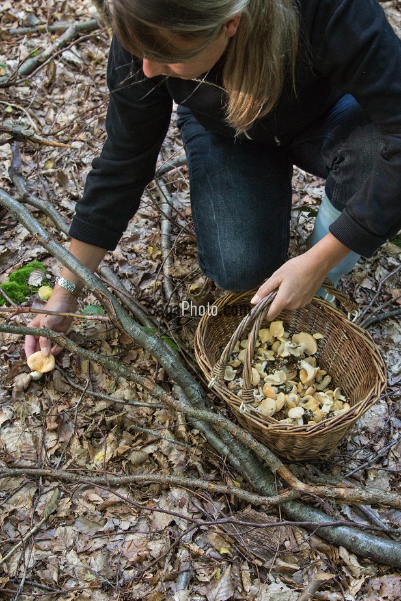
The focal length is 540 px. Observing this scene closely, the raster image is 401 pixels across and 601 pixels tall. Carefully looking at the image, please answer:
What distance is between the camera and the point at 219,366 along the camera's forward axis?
2.08 meters

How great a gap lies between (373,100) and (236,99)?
46 cm

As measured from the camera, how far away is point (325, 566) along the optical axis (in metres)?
2.02

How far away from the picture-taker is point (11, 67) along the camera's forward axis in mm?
3849

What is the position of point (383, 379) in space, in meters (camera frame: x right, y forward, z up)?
(0.70, 2.06, -0.30)

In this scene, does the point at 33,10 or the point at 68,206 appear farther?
the point at 33,10

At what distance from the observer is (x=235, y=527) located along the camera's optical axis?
2080mm

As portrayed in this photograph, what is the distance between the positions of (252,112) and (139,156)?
21.1 inches

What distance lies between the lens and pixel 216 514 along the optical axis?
2.10m

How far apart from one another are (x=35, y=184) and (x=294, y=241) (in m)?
1.54

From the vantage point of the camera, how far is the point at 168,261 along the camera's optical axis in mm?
2873

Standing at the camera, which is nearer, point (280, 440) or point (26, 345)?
point (280, 440)

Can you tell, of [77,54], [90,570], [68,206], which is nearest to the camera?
[90,570]

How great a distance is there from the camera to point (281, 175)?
8.36 feet

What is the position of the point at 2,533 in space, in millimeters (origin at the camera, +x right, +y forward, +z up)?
(-756, 2051, -891)

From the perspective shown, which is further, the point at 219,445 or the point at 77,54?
the point at 77,54

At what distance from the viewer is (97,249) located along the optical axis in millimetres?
2375

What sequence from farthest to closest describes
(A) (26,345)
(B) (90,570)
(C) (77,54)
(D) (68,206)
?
(C) (77,54), (D) (68,206), (A) (26,345), (B) (90,570)

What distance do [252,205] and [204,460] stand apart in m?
1.15

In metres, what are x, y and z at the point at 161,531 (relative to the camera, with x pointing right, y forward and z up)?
(-0.15, 2.05, -0.88)

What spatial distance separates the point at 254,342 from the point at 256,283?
0.54 m

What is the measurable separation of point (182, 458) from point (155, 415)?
233 mm

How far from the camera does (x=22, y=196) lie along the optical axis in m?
2.87
